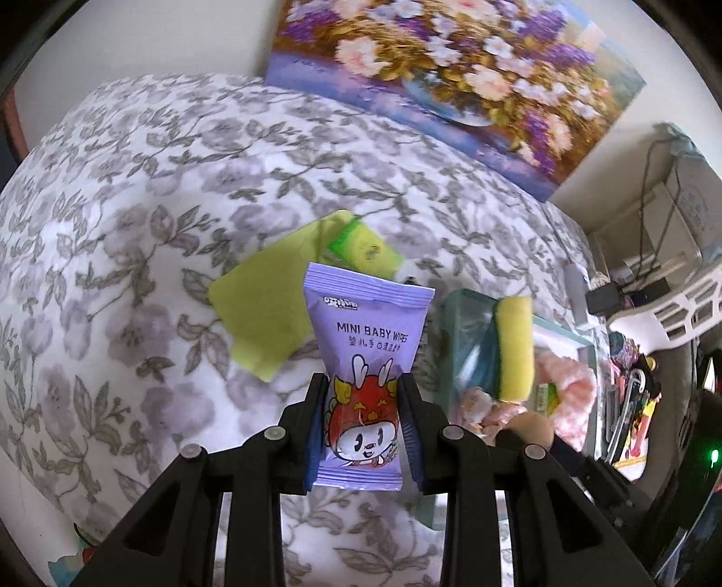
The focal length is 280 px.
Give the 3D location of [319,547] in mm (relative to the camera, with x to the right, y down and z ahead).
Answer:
(-34, 199, 168)

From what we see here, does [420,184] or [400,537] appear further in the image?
[420,184]

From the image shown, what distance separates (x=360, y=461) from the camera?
10.2 centimetres

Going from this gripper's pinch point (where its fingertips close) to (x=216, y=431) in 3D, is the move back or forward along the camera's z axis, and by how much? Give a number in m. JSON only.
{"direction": "forward", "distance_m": 0.052}

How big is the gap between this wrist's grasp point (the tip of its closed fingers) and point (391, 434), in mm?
33

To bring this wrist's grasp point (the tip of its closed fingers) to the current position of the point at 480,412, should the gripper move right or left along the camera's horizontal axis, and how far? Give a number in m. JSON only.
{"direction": "right", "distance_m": 0.108}

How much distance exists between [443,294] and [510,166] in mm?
338

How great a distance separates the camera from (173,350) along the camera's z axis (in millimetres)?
191

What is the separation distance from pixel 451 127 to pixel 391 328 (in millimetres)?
440

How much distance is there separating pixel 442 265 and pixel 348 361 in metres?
0.230

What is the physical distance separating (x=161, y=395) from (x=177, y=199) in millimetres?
200

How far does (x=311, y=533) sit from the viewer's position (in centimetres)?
17.2

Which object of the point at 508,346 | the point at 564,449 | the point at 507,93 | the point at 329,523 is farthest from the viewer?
the point at 507,93

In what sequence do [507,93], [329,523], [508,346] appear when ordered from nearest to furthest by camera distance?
[329,523]
[508,346]
[507,93]

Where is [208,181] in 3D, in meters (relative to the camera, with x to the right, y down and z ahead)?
(-0.167, -0.142, 0.248)

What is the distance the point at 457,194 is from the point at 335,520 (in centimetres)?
41.6

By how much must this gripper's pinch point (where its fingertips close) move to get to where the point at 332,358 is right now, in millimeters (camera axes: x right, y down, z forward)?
(-11, -15, -20)

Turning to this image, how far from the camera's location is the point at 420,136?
39.3 cm

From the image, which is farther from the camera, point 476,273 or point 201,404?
point 476,273

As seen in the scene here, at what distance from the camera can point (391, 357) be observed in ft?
0.368

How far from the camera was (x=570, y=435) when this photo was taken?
0.226 meters

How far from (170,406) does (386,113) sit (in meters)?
0.500

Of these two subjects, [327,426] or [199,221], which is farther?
[199,221]

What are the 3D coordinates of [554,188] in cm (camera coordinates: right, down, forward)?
(39.3, -24.5, 41.7)

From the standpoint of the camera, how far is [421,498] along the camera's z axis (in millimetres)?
205

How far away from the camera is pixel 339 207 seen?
0.288 meters

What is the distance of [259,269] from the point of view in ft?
0.777
